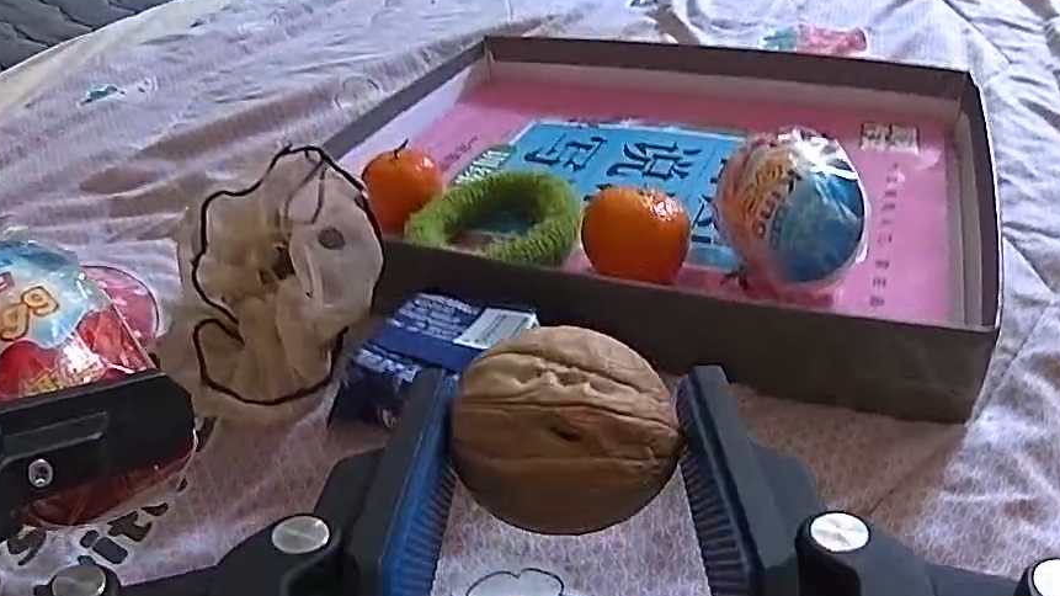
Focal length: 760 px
Seen from the camera, does the colourful ball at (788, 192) appear farther or closer than the walnut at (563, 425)?
farther

In relation to the walnut, is the colourful ball right or left in the image?
right

Toward the walnut in the image: is the colourful ball moved up or down?
down

Is the walnut wider than a width of 4.7 centimeters?
no

